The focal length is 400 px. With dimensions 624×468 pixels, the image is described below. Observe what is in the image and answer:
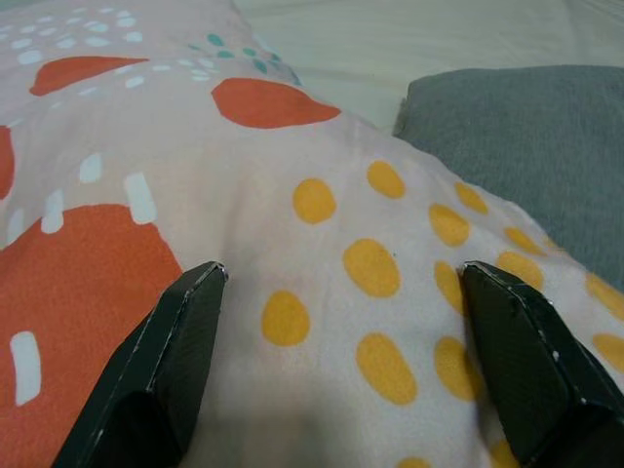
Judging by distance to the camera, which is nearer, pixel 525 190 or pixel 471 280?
pixel 471 280

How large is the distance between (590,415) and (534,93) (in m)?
0.277

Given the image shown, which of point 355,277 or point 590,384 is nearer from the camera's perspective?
point 590,384

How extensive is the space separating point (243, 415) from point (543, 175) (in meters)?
0.193

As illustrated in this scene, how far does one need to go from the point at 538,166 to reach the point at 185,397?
0.693 ft

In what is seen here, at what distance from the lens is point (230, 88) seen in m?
0.162

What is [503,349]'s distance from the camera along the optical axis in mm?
87

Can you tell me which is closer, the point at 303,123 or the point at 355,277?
the point at 355,277

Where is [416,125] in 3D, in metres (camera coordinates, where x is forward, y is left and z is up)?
(0.322, -0.080, 0.087)

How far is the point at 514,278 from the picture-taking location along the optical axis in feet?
0.306

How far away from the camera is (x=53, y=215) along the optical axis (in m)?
0.122

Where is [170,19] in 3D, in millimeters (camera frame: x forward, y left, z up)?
(284, 106, 153)

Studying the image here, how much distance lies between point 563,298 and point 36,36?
0.305 metres

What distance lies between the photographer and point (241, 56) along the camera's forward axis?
0.277m

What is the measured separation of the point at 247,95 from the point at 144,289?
0.289ft

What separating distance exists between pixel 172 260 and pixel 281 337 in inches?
1.63

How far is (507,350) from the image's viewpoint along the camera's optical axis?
3.36 inches

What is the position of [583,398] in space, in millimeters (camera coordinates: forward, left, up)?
(65, -43, -27)

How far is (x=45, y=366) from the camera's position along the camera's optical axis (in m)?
0.096

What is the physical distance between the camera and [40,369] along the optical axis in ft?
0.312

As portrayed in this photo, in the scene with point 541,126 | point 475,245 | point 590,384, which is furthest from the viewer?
point 541,126

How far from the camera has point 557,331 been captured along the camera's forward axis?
76 millimetres

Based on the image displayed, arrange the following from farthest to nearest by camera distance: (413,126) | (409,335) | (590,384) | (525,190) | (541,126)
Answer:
(413,126)
(541,126)
(525,190)
(409,335)
(590,384)
